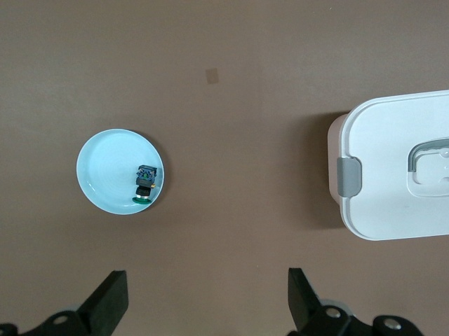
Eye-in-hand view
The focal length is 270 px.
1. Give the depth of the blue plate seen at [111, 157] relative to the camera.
580mm from the camera.
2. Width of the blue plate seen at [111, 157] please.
Probably around 184mm.
